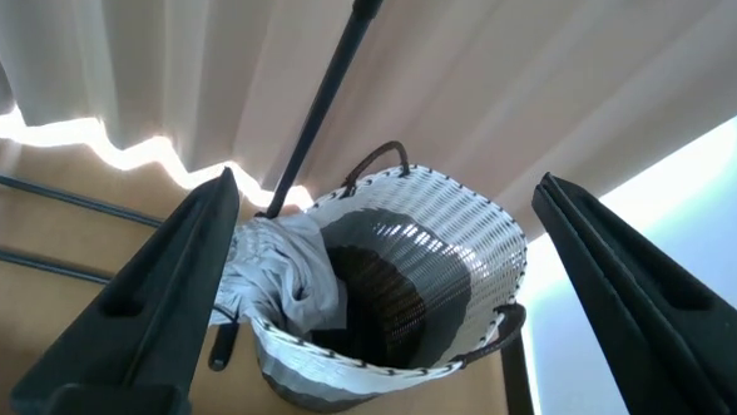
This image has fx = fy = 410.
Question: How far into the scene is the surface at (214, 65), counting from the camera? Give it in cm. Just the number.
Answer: 78.4

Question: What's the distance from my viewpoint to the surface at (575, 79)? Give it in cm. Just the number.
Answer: 79.7

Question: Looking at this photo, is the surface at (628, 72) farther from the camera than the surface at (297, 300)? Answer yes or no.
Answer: yes

